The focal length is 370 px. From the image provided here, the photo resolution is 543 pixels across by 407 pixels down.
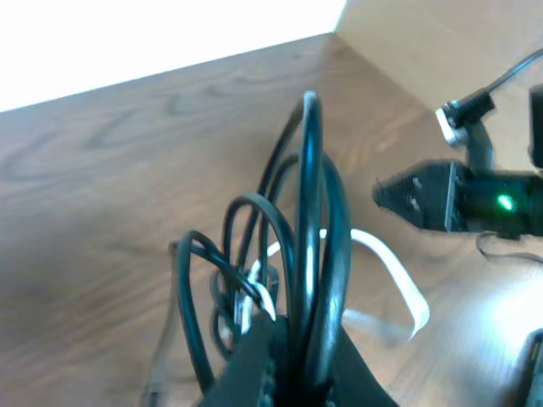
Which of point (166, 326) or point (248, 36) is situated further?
point (248, 36)

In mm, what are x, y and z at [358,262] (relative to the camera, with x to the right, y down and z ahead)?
(126, 86, 524)

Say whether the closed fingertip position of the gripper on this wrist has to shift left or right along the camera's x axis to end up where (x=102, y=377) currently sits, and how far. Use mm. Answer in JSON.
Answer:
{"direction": "left", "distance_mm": 164}

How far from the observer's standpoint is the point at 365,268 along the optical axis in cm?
52.0

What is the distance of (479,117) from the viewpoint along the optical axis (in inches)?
12.82

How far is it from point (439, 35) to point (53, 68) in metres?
0.74

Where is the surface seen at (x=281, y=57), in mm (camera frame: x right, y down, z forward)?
(22, -324, 811)

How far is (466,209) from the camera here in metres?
0.30

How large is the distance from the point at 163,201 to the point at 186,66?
0.32 m

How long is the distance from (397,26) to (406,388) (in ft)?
2.53

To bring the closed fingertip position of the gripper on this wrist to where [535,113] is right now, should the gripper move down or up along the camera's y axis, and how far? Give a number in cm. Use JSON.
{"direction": "up", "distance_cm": 9.7}

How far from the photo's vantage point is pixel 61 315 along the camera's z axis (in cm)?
37.6

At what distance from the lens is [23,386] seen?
33.4 cm

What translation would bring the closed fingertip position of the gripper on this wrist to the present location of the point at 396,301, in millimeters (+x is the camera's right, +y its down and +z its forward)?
(169, 103, 406)

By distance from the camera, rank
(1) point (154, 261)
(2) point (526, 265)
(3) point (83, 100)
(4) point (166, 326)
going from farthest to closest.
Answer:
1. (2) point (526, 265)
2. (3) point (83, 100)
3. (1) point (154, 261)
4. (4) point (166, 326)

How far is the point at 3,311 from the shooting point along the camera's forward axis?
0.36 meters

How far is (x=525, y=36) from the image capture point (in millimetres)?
680

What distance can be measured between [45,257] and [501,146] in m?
0.88

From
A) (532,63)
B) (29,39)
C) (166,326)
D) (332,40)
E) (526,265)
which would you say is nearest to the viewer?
(166,326)

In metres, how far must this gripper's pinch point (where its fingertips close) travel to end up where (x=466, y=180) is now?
0.28

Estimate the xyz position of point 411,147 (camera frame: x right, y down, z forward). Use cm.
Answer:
(29.3, -11.7, 74.9)

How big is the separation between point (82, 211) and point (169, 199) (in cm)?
10.1

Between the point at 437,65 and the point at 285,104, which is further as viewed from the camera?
the point at 437,65

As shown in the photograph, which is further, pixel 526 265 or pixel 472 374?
pixel 526 265

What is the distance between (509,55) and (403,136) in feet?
0.87

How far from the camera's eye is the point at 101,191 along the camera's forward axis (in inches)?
18.68

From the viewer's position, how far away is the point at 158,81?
63.6 cm
